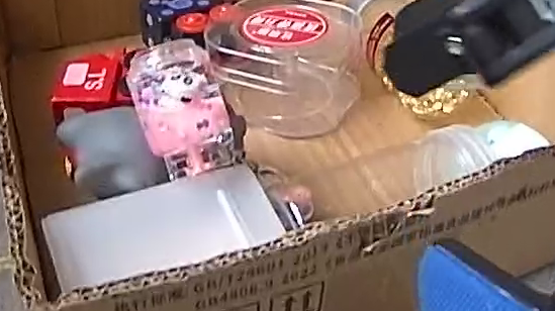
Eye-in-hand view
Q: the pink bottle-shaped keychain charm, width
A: roughly 3.3 centimeters
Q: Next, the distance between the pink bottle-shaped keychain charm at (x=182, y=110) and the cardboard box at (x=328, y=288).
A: 8.7 centimeters or so.
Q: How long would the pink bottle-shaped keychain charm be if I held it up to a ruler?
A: 5.3 centimeters or so.
